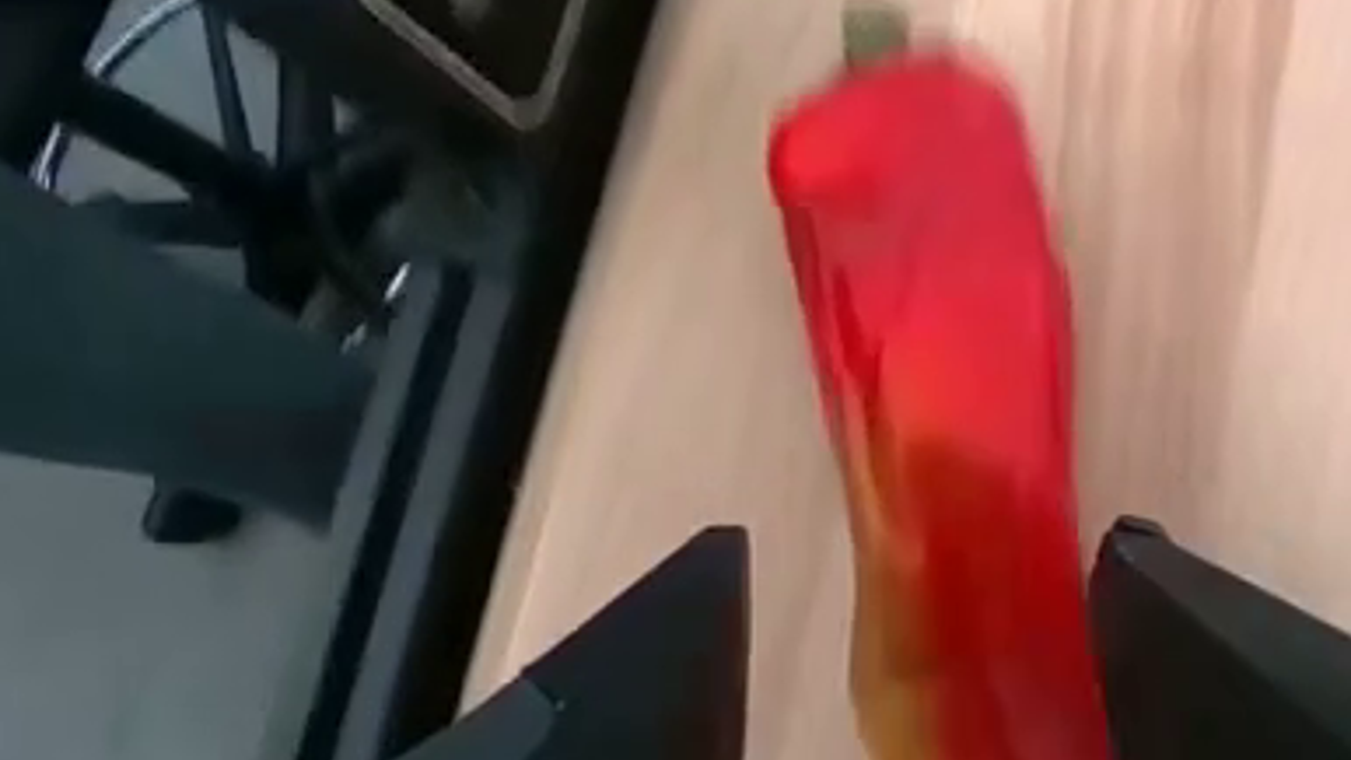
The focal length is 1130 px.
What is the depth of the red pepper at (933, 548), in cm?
12.1
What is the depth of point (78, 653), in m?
1.059
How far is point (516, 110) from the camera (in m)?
0.159
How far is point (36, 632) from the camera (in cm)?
108.1
